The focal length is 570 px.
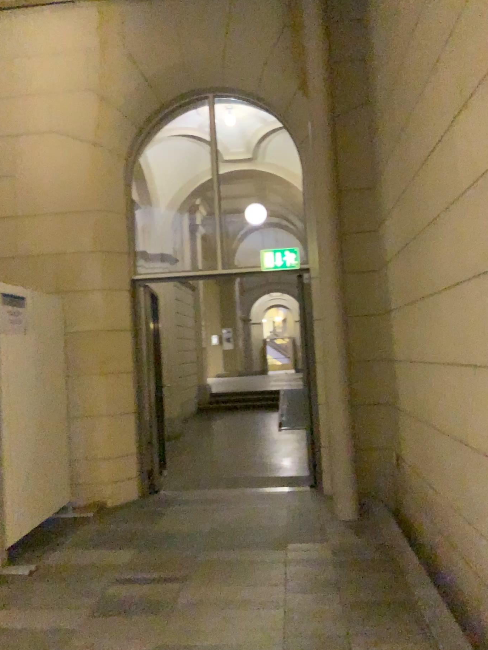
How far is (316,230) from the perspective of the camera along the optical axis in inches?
182

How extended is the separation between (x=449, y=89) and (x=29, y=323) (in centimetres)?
331

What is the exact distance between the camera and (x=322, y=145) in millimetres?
4695

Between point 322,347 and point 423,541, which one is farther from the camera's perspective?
point 322,347

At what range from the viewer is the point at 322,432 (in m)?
4.62

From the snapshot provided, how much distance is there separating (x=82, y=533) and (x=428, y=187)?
3595mm

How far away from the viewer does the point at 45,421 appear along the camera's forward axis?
4.69 m

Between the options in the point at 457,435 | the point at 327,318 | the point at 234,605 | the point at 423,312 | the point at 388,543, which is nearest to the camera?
the point at 457,435

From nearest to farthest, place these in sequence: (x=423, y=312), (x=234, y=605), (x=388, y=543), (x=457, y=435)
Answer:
1. (x=457, y=435)
2. (x=234, y=605)
3. (x=423, y=312)
4. (x=388, y=543)

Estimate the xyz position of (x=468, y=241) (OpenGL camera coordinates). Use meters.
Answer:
(0.98, 0.37, -2.47)

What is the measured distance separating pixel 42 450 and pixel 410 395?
291 centimetres

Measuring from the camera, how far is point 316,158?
4658 millimetres

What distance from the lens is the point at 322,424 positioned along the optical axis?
461cm

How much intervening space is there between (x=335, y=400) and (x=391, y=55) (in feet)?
8.37

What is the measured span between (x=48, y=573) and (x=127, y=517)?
124 cm

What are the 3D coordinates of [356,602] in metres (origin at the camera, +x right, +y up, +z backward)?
(0.60, -1.48, -3.04)

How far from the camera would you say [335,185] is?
4.73m

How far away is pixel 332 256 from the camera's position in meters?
4.64

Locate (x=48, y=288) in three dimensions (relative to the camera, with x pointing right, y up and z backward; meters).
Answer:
(-1.68, 0.31, -4.88)

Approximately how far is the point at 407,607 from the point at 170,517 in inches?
93.2

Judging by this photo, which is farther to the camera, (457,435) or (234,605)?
(234,605)

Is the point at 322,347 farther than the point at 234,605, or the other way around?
the point at 322,347

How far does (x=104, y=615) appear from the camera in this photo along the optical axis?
3023 millimetres
